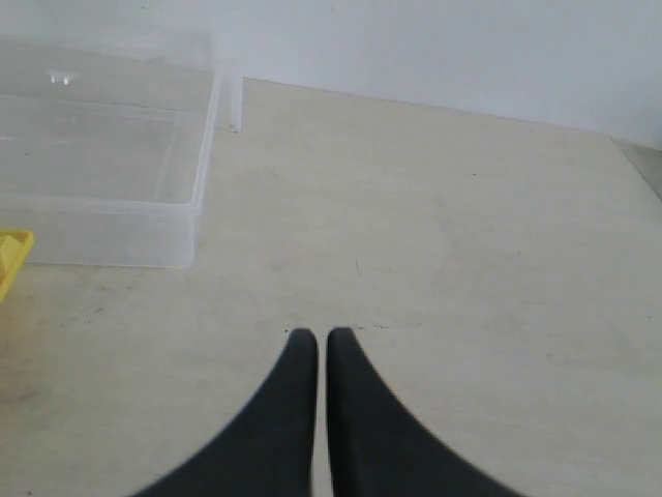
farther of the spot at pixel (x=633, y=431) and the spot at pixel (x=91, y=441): The spot at pixel (x=633, y=431)
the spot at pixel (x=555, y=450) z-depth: 302 mm
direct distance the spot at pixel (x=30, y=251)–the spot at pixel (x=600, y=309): 424 mm
